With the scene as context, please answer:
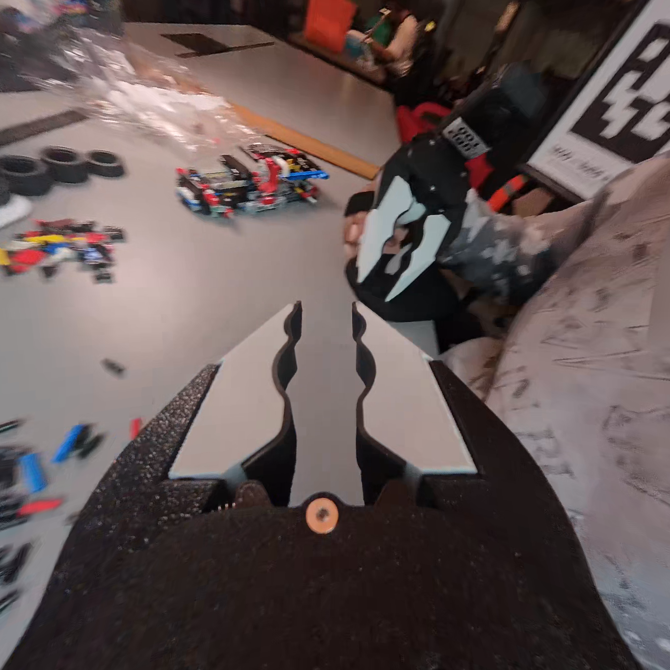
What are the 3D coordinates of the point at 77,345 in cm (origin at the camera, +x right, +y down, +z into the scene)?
(-20.6, 0.9, 22.5)

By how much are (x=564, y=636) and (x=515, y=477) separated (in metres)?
0.026

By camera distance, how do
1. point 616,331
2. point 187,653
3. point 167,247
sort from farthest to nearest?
point 167,247
point 616,331
point 187,653

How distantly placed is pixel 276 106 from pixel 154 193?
0.499m

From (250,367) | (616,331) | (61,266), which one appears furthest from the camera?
(61,266)

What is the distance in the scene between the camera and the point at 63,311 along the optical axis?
0.779 feet

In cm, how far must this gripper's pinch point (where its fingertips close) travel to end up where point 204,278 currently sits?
22.1

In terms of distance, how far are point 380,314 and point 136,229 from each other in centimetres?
30.6

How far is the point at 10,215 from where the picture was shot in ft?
0.904

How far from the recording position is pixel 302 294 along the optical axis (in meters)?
0.350

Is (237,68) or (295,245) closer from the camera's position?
(295,245)

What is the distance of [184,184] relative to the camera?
37.0 cm

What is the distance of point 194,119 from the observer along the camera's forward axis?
49.2 cm

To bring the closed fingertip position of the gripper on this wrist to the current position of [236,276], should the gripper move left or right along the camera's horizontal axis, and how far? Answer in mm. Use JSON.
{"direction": "left", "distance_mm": 116}

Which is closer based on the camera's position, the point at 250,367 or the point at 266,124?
the point at 250,367

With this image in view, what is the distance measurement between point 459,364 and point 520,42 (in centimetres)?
667.2

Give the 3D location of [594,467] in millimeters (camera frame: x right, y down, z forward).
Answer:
(165, 84, 178)

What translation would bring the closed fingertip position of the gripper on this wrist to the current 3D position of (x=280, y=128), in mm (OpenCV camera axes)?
(-119, -435, 459)

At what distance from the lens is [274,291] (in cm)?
33.7

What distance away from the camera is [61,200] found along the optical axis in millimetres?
314

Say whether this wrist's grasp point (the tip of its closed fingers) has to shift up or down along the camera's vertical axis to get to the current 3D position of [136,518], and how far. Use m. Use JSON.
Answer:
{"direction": "down", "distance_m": 0.050}

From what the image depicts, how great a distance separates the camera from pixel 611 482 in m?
0.169

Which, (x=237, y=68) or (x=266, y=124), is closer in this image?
(x=266, y=124)

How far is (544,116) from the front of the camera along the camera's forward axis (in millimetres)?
858

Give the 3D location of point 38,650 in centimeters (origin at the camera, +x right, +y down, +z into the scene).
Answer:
(-4.2, 4.5, 4.0)

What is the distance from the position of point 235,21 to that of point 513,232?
4.467 metres

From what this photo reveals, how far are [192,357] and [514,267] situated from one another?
0.445 metres
